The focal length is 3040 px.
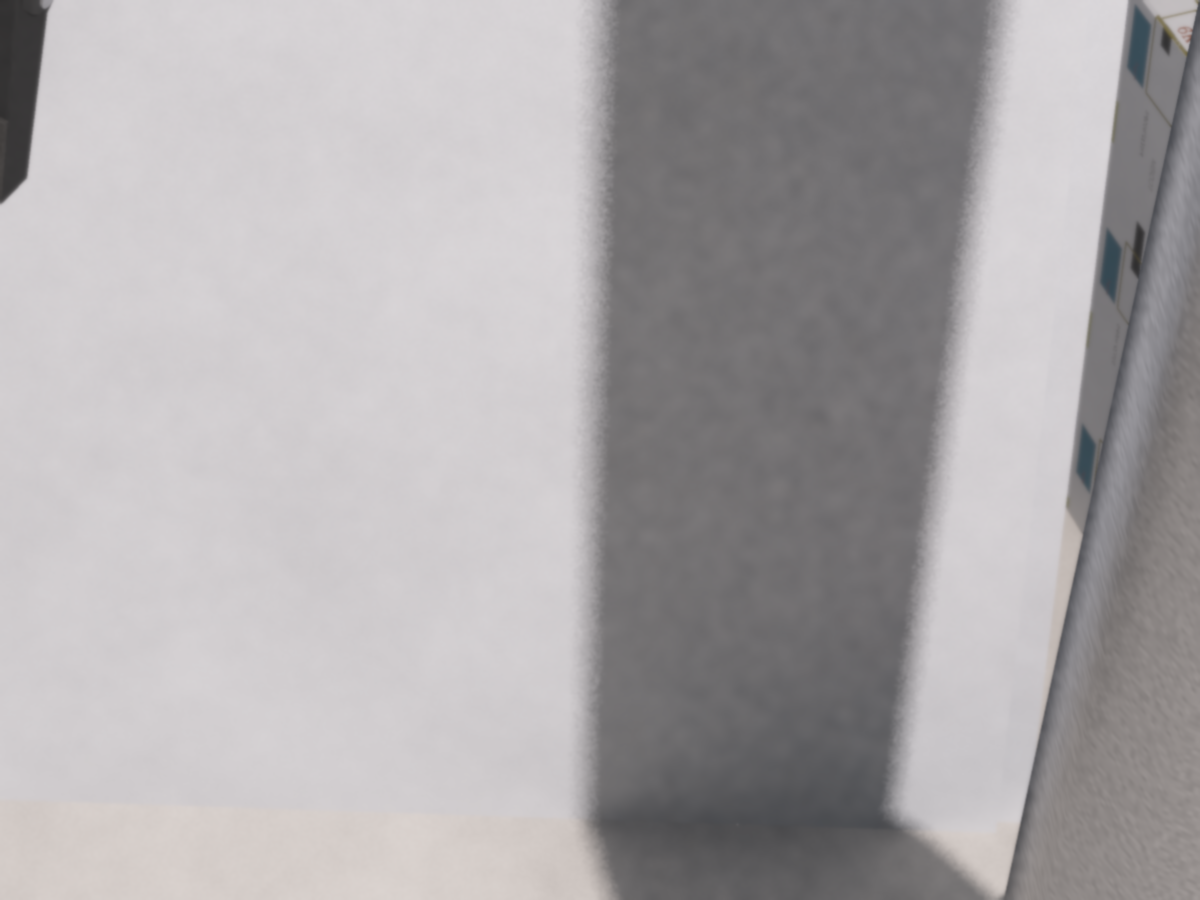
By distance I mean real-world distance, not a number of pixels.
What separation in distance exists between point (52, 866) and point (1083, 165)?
323mm

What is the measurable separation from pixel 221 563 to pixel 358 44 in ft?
0.523

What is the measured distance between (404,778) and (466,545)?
89 millimetres

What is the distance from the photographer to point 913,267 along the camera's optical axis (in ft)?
2.066

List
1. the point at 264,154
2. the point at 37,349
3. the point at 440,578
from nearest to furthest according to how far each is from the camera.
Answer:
the point at 264,154 < the point at 37,349 < the point at 440,578

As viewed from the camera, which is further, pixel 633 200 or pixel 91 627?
pixel 91 627

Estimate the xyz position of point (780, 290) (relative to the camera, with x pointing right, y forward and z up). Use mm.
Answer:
(38, 637, 33)

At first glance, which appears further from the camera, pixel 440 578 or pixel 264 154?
pixel 440 578

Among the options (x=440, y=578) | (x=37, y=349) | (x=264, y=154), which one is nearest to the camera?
(x=264, y=154)

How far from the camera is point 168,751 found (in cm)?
76.0

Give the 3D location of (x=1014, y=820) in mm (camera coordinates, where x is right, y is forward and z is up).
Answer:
(104, 765, -93)

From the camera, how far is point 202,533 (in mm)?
702

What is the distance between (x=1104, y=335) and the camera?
30.83 inches

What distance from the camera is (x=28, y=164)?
600 mm

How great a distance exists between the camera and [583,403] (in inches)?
26.14

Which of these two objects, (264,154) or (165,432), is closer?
(264,154)

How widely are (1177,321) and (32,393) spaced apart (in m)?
0.397

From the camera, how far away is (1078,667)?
0.374m

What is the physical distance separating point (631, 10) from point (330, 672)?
0.705 feet

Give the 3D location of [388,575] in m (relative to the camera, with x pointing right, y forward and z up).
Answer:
(-0.049, 0.708, -0.029)

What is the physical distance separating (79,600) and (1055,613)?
263mm

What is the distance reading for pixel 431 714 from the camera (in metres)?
0.744

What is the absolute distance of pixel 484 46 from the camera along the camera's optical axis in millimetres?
595
